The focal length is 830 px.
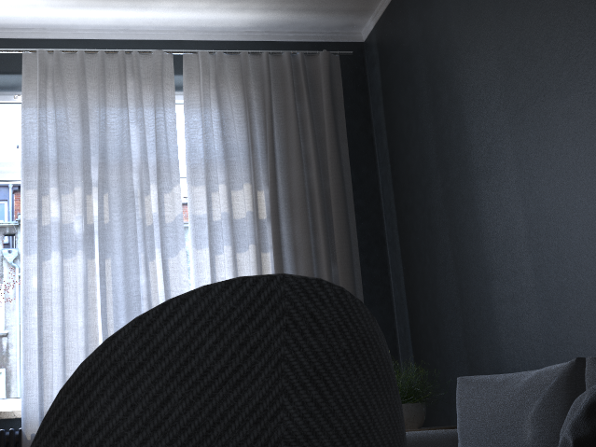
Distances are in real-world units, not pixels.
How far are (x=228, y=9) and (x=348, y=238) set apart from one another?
1.48m

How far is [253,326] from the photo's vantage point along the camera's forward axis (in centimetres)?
86

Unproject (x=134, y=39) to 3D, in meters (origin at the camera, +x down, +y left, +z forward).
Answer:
(-1.09, 0.97, 4.86)

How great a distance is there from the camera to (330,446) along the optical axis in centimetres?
91

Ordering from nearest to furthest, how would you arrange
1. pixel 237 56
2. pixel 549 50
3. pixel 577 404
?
1. pixel 577 404
2. pixel 549 50
3. pixel 237 56

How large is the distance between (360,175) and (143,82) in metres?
1.39

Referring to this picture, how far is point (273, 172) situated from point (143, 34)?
1.17 metres

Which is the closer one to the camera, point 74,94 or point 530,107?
point 530,107

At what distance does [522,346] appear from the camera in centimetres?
340

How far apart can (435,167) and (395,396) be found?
3246 millimetres

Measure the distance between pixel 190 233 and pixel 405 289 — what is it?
1226mm

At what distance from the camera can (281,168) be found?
4.67m

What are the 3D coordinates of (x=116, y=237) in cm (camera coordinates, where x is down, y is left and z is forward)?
(7, 97, 436)

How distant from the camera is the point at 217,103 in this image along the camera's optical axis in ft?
15.4

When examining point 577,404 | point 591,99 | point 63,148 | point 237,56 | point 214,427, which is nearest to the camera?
point 214,427

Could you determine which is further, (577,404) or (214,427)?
(577,404)

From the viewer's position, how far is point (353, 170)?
4.96 m

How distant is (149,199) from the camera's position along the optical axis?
14.4 feet

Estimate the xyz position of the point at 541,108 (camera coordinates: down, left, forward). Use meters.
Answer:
(-0.44, -0.92, 3.21)

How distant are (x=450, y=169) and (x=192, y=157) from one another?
4.67 ft

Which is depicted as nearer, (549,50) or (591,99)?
(591,99)

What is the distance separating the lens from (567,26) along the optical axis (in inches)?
119

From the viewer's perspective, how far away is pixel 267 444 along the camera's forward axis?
2.83 feet
